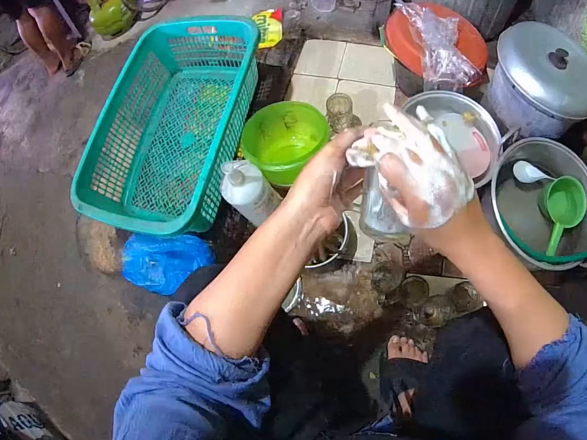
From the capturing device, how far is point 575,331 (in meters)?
0.231

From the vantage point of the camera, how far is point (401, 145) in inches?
11.11

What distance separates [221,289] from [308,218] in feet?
0.360

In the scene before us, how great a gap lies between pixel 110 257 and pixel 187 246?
30.6 centimetres

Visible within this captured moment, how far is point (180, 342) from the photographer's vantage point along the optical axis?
0.298m

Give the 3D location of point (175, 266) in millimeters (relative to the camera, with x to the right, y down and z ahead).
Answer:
(-307, 123, 827)

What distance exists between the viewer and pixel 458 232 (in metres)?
0.285

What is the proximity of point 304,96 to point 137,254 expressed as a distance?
0.732 m

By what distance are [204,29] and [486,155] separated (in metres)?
0.907

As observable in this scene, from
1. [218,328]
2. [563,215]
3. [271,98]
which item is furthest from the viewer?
[271,98]

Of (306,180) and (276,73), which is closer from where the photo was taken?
(306,180)

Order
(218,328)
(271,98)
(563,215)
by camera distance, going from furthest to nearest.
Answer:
(271,98)
(563,215)
(218,328)

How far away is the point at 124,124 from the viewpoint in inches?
34.75

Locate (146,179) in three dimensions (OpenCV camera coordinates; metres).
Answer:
(-0.444, -0.112, 0.928)

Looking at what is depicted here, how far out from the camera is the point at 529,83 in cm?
57.8

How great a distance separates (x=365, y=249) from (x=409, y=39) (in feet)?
1.960

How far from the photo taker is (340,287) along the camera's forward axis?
888 mm

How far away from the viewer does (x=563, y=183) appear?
678 millimetres

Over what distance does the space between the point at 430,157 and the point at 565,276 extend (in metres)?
0.792

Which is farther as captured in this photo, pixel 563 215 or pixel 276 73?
pixel 276 73

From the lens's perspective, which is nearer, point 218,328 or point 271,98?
point 218,328

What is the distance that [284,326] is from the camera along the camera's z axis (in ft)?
1.434

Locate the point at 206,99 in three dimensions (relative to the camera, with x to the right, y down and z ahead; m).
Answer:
(-0.283, -0.369, 0.975)
